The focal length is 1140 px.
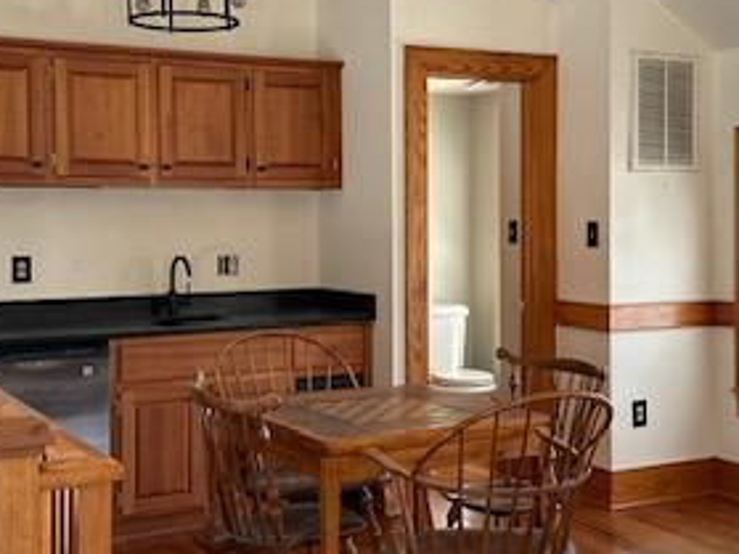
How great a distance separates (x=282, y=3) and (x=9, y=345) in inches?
90.3

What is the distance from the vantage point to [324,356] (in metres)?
5.37

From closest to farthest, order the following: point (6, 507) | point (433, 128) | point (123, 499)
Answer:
point (6, 507) → point (123, 499) → point (433, 128)

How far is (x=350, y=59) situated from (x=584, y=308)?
5.49 feet

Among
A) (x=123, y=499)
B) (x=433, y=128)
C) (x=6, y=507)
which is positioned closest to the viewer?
(x=6, y=507)

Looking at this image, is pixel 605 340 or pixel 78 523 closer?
pixel 78 523

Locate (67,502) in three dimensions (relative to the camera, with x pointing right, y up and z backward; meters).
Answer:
(-0.57, -0.42, -2.23)

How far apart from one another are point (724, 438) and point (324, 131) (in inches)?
98.1

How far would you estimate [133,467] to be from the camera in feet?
16.4

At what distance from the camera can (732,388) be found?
554 centimetres

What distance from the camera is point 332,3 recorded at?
5799 mm

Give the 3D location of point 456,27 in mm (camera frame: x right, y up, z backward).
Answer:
(423, 1202, -5434)

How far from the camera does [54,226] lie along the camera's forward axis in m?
5.38

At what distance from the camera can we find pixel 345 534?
3.65 metres

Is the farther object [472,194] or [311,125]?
[472,194]

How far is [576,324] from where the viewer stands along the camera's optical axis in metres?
5.53

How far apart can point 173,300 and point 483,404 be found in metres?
2.19

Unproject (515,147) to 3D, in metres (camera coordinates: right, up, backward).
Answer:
(0.79, 0.71, -6.13)

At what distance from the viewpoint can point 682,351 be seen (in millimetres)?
5519

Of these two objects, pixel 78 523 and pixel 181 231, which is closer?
pixel 78 523

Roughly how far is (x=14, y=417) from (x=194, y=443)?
282 centimetres

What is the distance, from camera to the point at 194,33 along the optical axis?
16.9 ft

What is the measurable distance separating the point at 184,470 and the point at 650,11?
303cm
